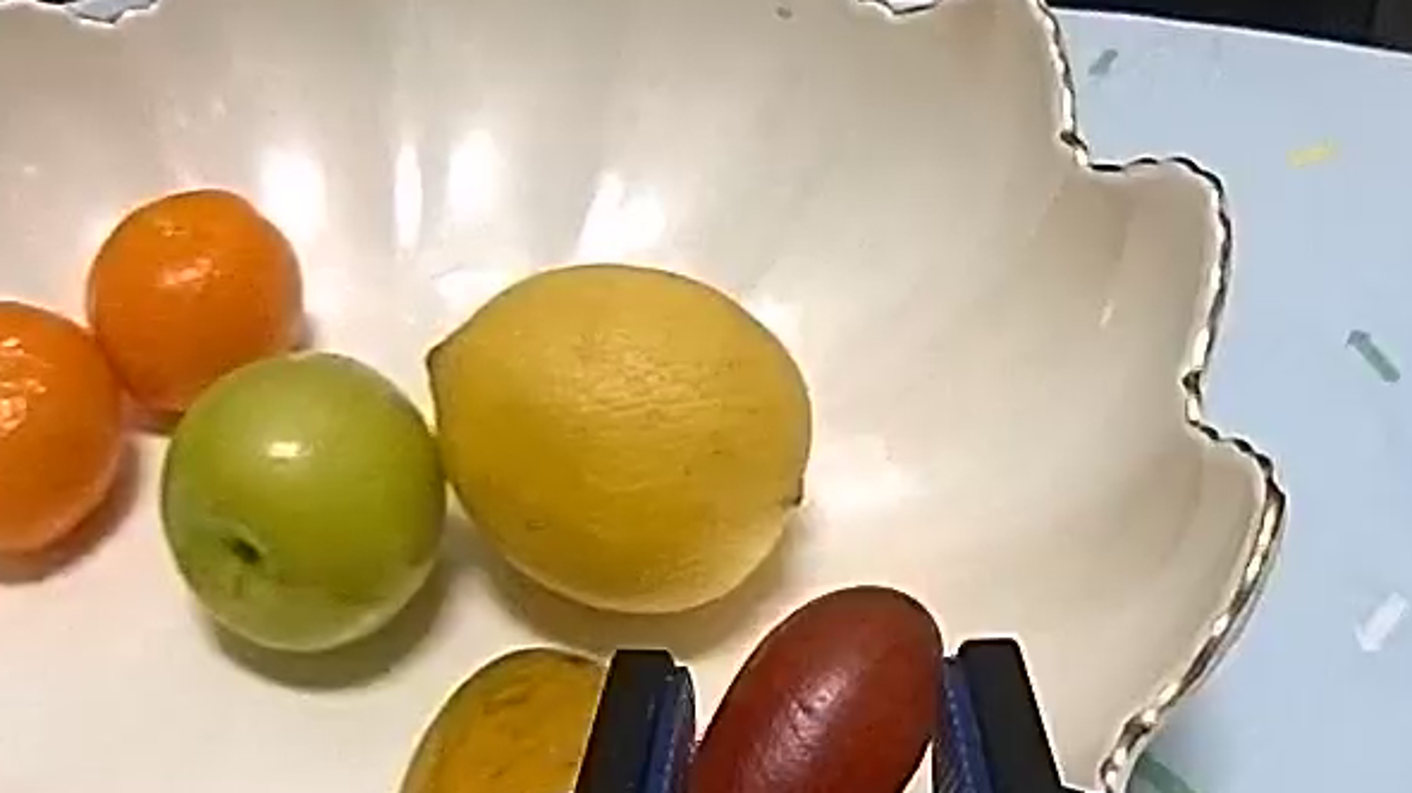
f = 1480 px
If the dark red oval fruit near x=820, y=724 is tapped gently on its left side as the camera sees it, so it shifts a bit, are the green apple near x=304, y=476 and the dark red oval fruit near x=820, y=724 closer together or further apart afterwards? Answer: Further apart
To slide the green apple near x=304, y=476 toward the centre of the photo, which side of it should you push on, right or left? Answer: Left
A scanner reads this picture one horizontal line at a time, beginning with the bottom line. Which of the dark red oval fruit near x=820, y=724 or the lemon near x=622, y=423 does it reach first? Answer: The dark red oval fruit
Printing this photo line by line beginning at the top, would the dark red oval fruit near x=820, y=724 start printing later than the lemon near x=622, y=423? Answer: Yes
If the camera focused exactly on the dark red oval fruit near x=820, y=724, would the lemon near x=622, y=423 be blurred because it lies behind the focus or in front of the focus? Answer: Behind the focus
